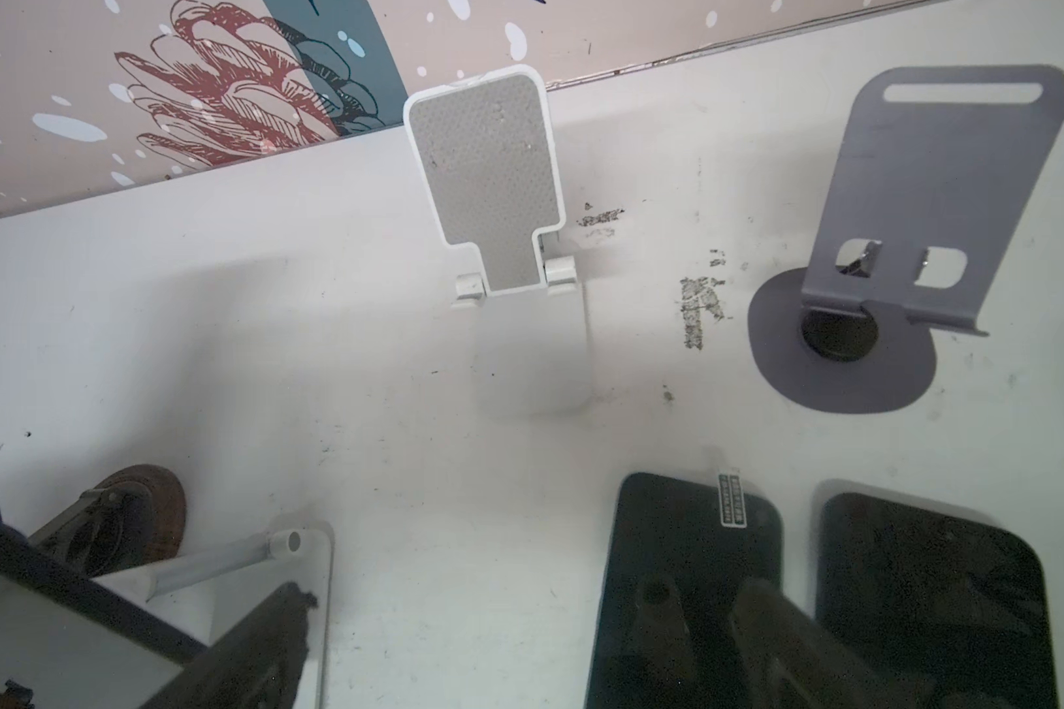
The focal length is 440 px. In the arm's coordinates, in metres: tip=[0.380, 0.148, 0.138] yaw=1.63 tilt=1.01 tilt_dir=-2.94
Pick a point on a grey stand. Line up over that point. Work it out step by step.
Grey stand: pixel (948, 142)
Where the gripper would land: (583, 614)
Error right in the image ≈ 0.149 m
Error up in the image ≈ 0.131 m
Image right, in the arm's axes = (cos(yaw), sin(yaw)) = (cos(1.63), sin(1.63)) = (-0.059, 0.998)
Image up, in the arm's axes = (-sin(yaw), cos(yaw)) = (-0.998, -0.059)
Move = error right · image right + error up · image up = 0.149 · (-0.059, 0.998) + 0.131 · (-0.998, -0.059) = (-0.140, 0.141) m
Target = tip + move = (0.380, 0.148) + (-0.140, 0.141) = (0.240, 0.289) m
Length of the move = √((-0.140)² + 0.141²) = 0.199 m
Lined up before the move (within 0.02 m)? 0.199 ≥ 0.02, so no
